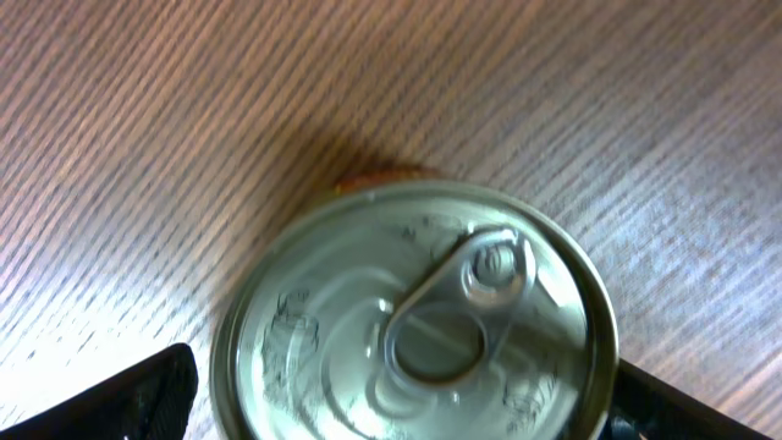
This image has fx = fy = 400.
- Fingers up or down in cam image for the can located at (419, 324): up
- the can located at (419, 324) left/right from fingers (mm): 7 right
- the can located at (419, 324) depth (mm): 79
